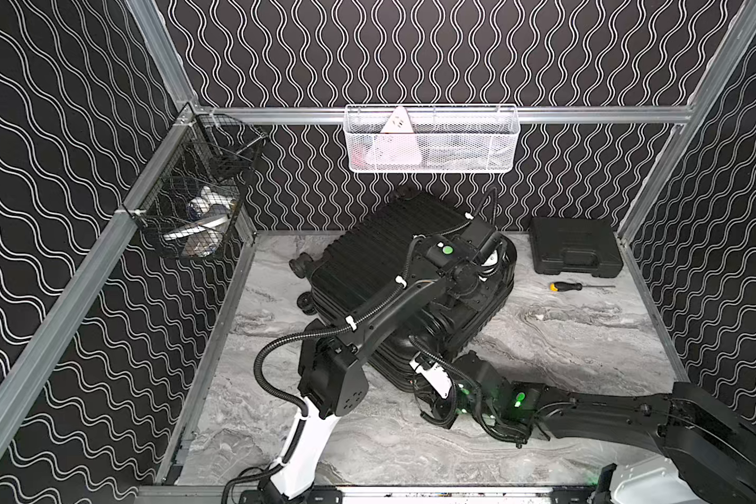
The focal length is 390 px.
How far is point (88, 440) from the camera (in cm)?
65.0
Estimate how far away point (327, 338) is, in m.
0.57
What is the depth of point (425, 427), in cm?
86.2
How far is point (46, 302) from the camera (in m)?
0.58
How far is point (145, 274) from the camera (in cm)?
79.9
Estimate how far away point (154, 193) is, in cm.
76.0
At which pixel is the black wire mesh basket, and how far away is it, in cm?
(190, 205), 85.5 cm
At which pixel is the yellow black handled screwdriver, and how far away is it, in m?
(556, 286), 1.077 m
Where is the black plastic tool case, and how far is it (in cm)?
(583, 246), 112.6 cm
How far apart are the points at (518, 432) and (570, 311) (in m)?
0.54
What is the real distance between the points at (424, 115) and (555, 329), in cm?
62.4
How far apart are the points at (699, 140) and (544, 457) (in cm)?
83.0
